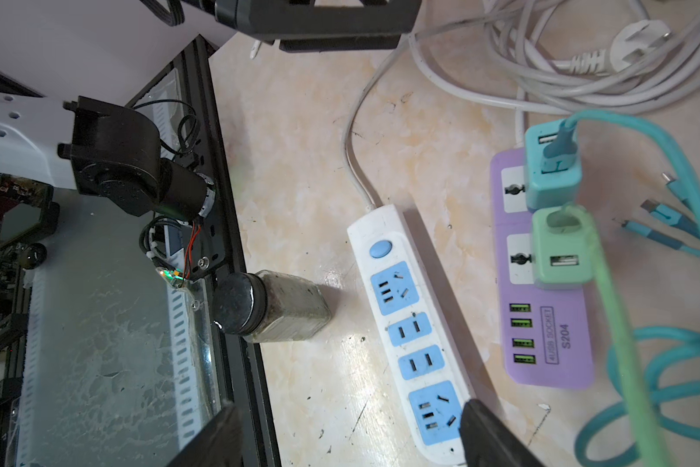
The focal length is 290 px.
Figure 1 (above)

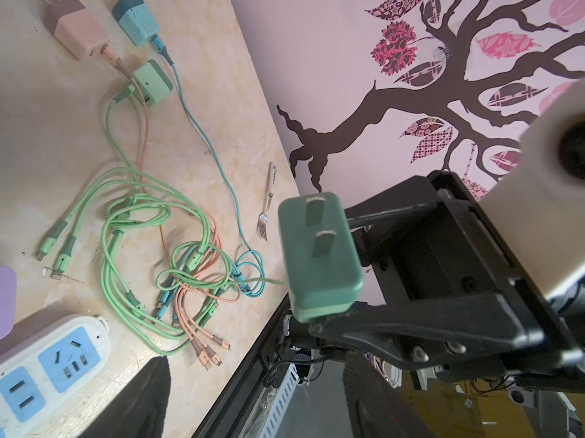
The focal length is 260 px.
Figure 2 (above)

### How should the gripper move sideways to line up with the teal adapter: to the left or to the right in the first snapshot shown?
right

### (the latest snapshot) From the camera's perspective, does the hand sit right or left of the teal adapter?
right

